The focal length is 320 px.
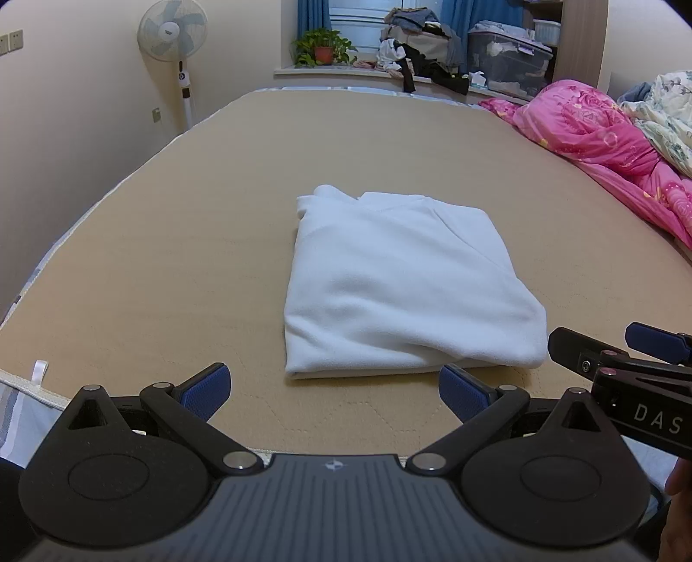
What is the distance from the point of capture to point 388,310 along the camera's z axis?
0.313 m

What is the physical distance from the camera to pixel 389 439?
25.2cm

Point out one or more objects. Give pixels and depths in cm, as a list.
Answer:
- folded white fleece garment (402, 285): 32.4 cm
- tan mattress (173, 268): 40.0 cm

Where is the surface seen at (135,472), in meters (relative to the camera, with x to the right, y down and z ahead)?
(-0.042, 0.038, 0.049)

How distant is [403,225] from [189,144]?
0.743 m

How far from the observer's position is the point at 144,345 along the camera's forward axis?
307 millimetres

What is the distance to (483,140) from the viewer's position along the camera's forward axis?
940 millimetres

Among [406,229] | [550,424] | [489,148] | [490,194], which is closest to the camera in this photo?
[550,424]

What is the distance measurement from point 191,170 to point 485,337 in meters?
0.673

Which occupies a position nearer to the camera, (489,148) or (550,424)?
(550,424)

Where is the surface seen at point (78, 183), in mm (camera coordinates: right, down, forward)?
(-1437, -582, 1294)

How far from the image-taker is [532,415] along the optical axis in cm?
8.1

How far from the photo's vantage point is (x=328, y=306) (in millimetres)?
317

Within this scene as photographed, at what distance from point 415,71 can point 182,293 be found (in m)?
2.239

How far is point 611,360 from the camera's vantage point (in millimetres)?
109

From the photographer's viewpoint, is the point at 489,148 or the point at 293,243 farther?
the point at 489,148

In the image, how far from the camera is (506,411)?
79 millimetres

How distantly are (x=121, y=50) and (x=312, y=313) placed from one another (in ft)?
7.011
